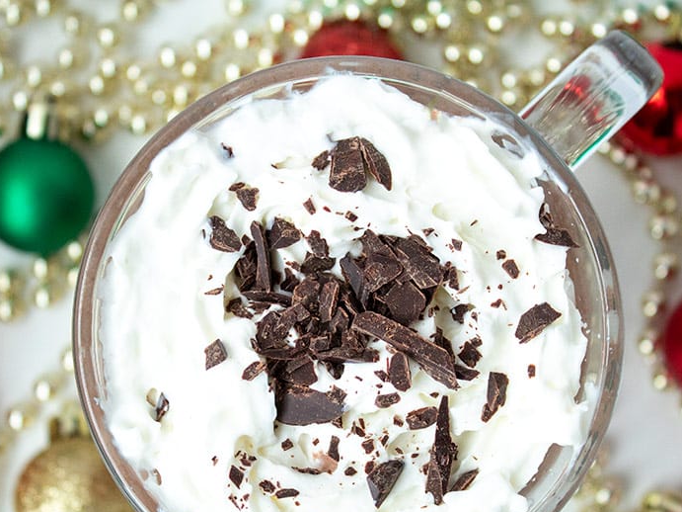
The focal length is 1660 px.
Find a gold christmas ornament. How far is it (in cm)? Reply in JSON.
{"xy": [70, 496], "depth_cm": 40.5}
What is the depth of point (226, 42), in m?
0.423
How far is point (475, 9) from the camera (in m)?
0.422
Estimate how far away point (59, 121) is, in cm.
41.7
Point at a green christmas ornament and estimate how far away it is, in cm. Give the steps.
Location: (37, 188)
Endpoints: (36, 253), (39, 103)
Size in pixels = √((39 - 36)² + (253 - 103)²) = 150 px
Actual size ≈ 3.7 cm
Distance = focal length · actual size / size in pixels = 1660 · 3.7 / 150 = 40.9 cm
